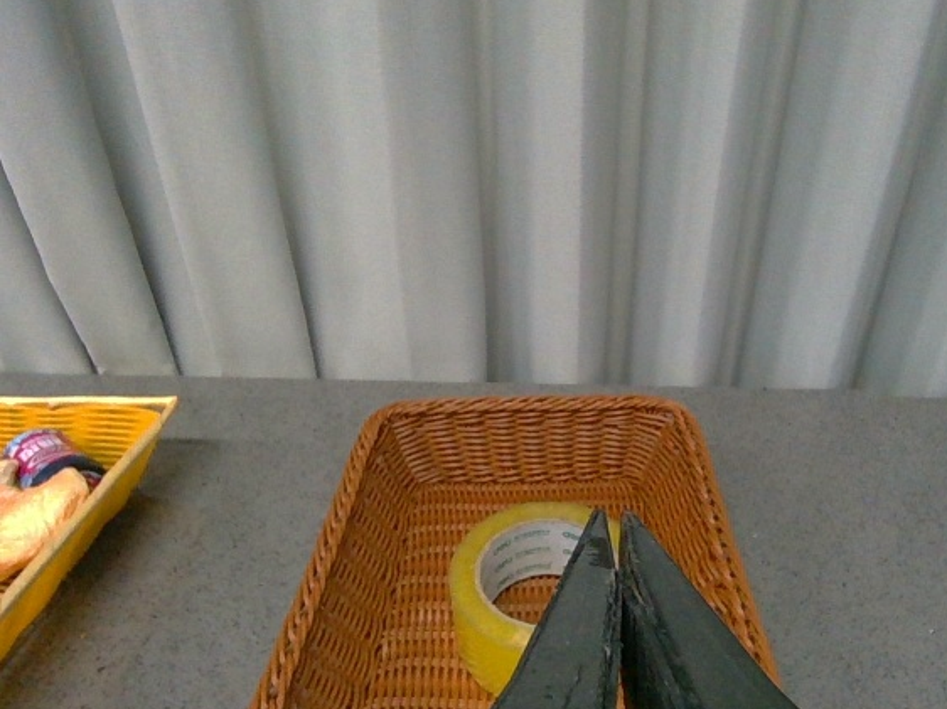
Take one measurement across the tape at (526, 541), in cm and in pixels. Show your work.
Physical span ~ 10.0 cm
Opposite edges: (461, 657), (537, 503)
Span in pixels = sqrt((537 - 461)**2 + (657 - 503)**2) = 172 px
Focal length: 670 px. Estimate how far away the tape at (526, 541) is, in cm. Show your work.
Distance = focal length * physical span / span in pixels = 670 * 10.0 / 172 = 39.0 cm
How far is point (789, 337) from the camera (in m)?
0.665
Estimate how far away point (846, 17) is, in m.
0.516
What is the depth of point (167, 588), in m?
0.444
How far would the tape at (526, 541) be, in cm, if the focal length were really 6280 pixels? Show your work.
Distance = focal length * physical span / span in pixels = 6280 * 10.0 / 172 = 365.1 cm
